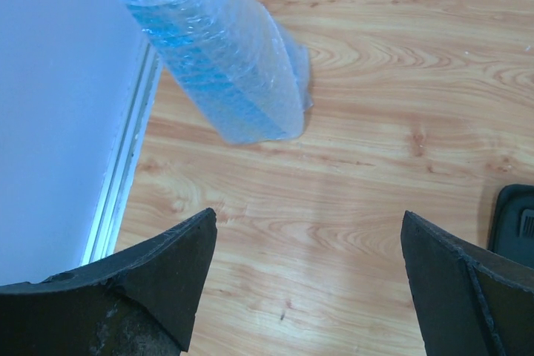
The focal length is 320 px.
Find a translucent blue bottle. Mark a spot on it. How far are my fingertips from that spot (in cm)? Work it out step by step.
Where the fingertips would meet: pixel (307, 218), depth ≈ 14.9 cm
Translucent blue bottle: pixel (227, 67), depth ≈ 24.2 cm
Ahead = object depth - fingertip depth = 24.2 - 14.9 = 9.3 cm
Right of the fingertips ≈ -6.2 cm
Down from the fingertips ≈ -10.4 cm
Distance = √(ahead² + right² + down²) = √(9.3² + (-6.2)² + (-10.4)²) = 15.3 cm
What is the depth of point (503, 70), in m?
0.347
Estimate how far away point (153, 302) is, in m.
0.089
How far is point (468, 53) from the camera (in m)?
0.355
